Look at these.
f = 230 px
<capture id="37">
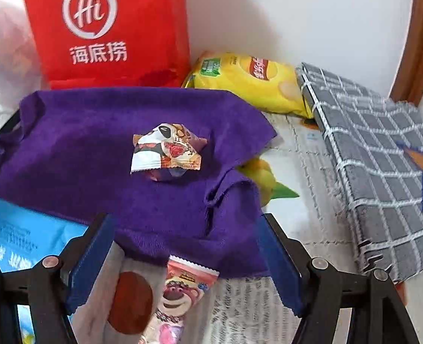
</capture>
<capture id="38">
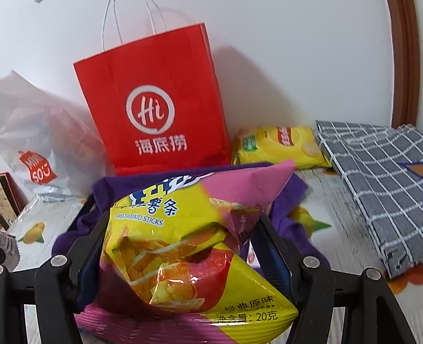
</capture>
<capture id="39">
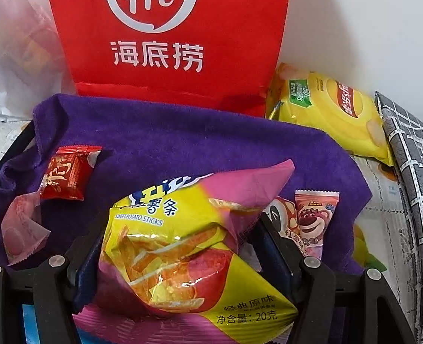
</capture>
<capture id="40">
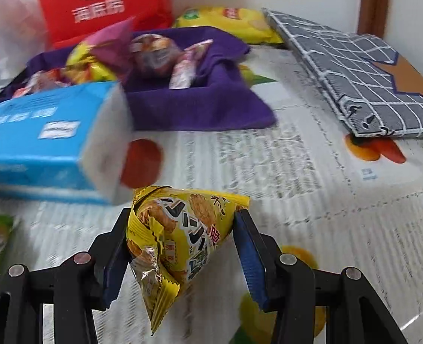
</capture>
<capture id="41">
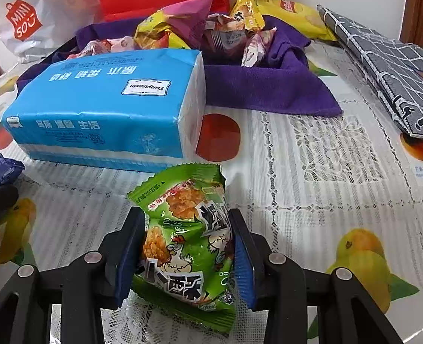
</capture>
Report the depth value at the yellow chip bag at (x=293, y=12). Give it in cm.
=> 31.3
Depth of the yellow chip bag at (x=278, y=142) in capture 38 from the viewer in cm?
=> 41.8
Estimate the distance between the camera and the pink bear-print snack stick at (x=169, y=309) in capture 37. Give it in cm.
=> 13.0
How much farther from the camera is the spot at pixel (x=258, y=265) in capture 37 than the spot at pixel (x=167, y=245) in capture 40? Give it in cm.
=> 8.9
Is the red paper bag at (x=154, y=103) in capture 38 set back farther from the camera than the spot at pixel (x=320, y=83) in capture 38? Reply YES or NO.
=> NO
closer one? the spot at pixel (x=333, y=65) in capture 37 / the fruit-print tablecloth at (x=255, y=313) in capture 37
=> fruit-print tablecloth at (x=255, y=313) in capture 37
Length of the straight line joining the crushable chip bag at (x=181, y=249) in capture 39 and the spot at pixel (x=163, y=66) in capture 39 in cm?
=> 17.8
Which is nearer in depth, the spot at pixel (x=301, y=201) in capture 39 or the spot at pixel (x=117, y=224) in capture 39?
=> spot at pixel (x=117, y=224) in capture 39
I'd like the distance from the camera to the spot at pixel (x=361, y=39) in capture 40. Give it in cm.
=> 33.6
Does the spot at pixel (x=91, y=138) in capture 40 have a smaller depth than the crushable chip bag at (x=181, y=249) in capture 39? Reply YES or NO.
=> NO
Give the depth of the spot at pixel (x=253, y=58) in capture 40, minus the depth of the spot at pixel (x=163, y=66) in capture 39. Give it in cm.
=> 9.9
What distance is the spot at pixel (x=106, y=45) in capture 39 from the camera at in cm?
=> 18.5
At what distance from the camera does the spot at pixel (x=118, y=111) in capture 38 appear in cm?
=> 36.1
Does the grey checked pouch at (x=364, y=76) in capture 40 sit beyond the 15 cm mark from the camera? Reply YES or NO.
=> YES
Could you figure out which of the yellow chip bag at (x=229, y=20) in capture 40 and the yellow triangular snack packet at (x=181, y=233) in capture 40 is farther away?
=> yellow chip bag
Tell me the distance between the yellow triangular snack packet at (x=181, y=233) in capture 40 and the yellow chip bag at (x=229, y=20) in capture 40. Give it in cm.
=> 37.1
